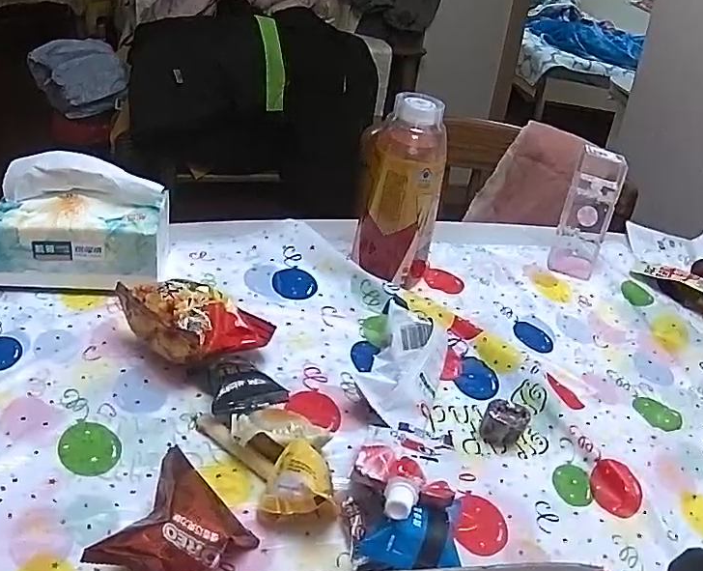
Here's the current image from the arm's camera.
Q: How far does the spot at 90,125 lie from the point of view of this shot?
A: approx. 2.512 m
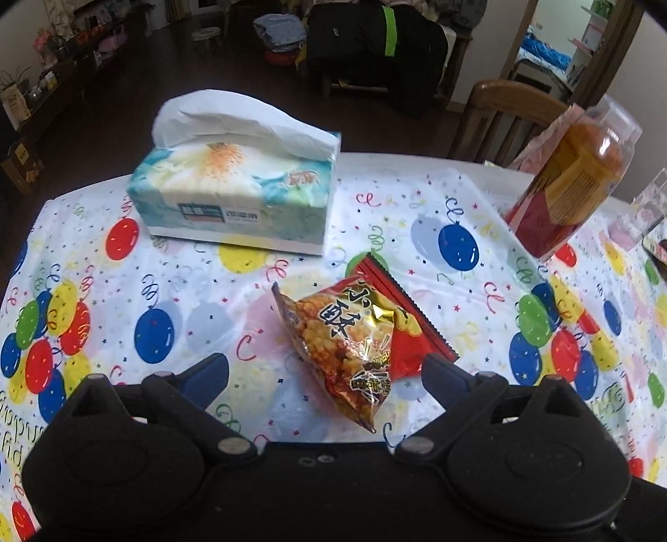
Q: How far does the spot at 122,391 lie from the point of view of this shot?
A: approx. 0.083 m
